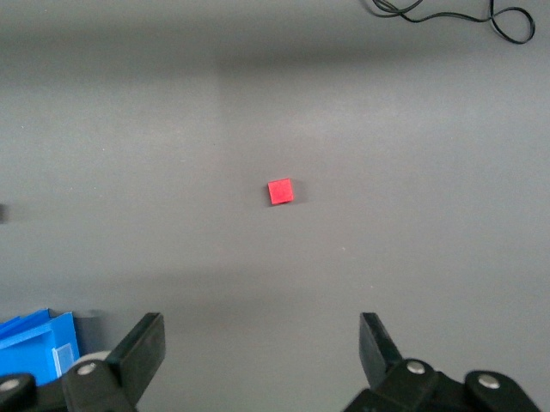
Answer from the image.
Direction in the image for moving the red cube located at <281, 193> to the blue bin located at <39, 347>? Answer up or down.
down
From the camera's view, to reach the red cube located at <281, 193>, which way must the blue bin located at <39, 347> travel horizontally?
right
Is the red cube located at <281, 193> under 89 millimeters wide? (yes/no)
Yes.
